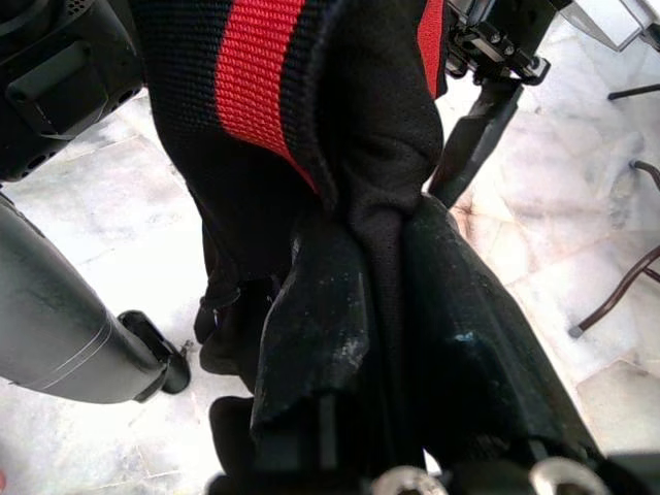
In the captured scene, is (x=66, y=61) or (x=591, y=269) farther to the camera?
(x=591, y=269)

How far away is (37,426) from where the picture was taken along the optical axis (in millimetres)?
710

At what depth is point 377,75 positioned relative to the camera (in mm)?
65

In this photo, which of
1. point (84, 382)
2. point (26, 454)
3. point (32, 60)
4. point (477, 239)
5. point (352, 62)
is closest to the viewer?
point (352, 62)

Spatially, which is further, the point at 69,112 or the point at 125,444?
the point at 125,444

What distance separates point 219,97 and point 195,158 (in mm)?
19

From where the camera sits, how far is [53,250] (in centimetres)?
28.3

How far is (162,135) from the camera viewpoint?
0.088 metres

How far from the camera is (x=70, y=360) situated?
31.4 cm

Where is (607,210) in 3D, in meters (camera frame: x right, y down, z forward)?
(0.750, -0.089, 1.103)

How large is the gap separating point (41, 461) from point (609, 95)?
1.658m

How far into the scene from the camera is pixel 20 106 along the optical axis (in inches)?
8.90

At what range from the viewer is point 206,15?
2.58 inches

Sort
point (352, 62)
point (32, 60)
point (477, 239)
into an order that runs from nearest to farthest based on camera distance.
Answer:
point (352, 62) → point (32, 60) → point (477, 239)

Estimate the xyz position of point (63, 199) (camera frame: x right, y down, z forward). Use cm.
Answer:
(-55.8, -9.2, 84.9)

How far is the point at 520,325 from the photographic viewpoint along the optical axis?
66 mm

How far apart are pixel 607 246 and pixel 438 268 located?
4.040 feet

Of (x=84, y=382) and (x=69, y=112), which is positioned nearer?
(x=69, y=112)

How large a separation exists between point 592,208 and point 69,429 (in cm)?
129.2

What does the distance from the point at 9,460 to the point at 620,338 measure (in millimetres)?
1296

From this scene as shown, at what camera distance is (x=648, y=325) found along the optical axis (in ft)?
3.370

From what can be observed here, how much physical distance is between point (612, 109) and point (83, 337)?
1.452m

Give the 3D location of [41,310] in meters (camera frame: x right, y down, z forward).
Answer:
(-0.195, 0.045, 0.274)
